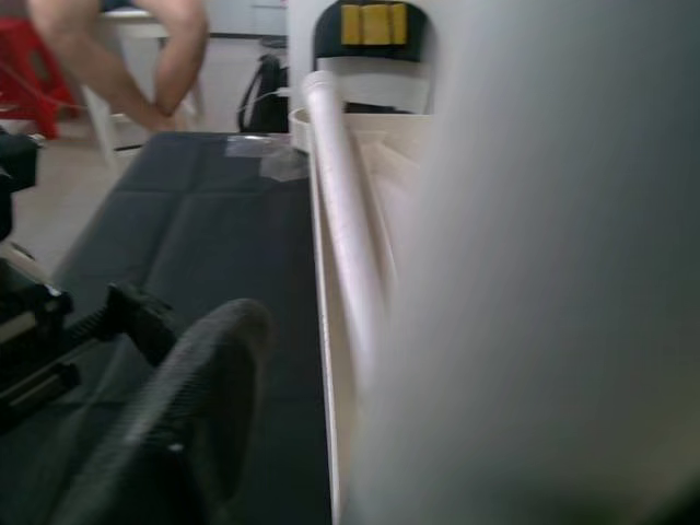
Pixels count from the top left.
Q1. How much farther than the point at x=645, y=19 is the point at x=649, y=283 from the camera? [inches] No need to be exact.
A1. About 1 in

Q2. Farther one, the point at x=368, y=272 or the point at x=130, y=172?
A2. The point at x=130, y=172

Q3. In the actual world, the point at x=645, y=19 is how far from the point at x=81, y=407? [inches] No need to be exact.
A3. About 11 in

